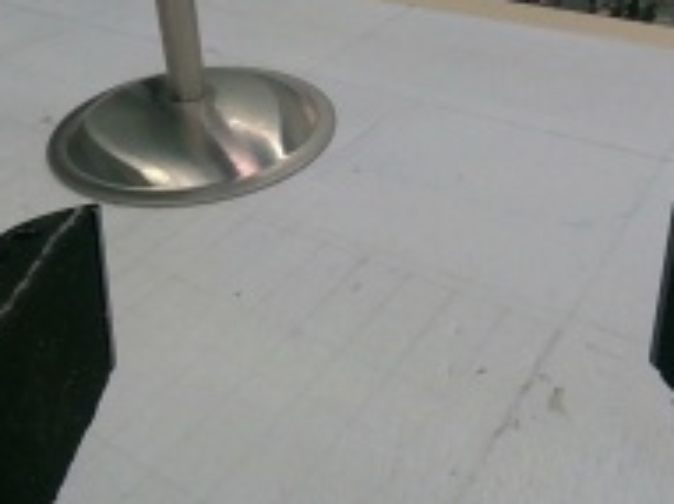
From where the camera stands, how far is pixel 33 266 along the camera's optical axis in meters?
0.08

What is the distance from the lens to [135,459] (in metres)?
0.23

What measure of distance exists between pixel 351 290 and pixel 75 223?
7.78 inches

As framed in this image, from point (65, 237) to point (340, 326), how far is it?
18.8cm

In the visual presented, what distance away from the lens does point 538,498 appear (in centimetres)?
21.4

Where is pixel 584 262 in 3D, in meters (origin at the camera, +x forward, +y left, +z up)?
(0.296, -0.093, -0.004)

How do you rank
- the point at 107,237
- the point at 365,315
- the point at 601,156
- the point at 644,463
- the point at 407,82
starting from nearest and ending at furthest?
1. the point at 644,463
2. the point at 365,315
3. the point at 107,237
4. the point at 601,156
5. the point at 407,82

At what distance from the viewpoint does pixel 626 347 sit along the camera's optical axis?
0.26 metres

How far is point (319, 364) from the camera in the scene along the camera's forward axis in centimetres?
25.7

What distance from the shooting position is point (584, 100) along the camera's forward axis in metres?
0.40

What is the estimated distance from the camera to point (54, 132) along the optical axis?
0.40m

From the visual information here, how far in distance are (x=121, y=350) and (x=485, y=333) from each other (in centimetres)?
12.5

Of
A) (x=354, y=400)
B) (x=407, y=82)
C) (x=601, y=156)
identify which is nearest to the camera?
(x=354, y=400)

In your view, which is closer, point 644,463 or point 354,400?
point 644,463

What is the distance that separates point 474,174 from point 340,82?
120 mm

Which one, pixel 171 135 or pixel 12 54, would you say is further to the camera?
pixel 12 54

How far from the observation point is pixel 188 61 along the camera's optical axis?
0.37m

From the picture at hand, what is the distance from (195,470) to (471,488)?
0.08m

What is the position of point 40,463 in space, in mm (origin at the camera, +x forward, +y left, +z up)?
(81, 31, -22)

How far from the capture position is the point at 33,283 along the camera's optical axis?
0.262 ft

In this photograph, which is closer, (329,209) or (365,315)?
(365,315)

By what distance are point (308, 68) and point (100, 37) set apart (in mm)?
160

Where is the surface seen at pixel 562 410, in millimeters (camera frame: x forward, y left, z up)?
(238, -68, -48)
